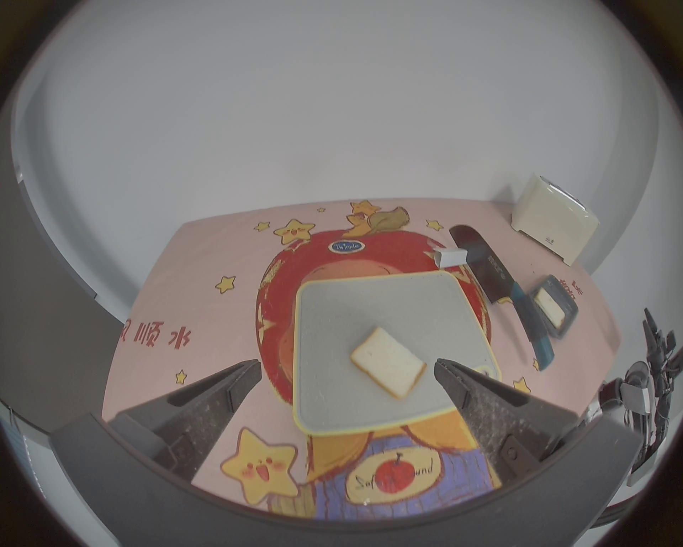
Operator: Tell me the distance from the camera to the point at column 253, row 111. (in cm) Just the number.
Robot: 28.3
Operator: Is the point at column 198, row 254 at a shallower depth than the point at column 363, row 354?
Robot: Nope.
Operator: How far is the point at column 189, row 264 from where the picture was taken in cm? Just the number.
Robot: 32.0
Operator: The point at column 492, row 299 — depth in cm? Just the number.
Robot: 25.3
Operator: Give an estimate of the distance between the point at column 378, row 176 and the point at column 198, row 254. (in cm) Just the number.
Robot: 45.7
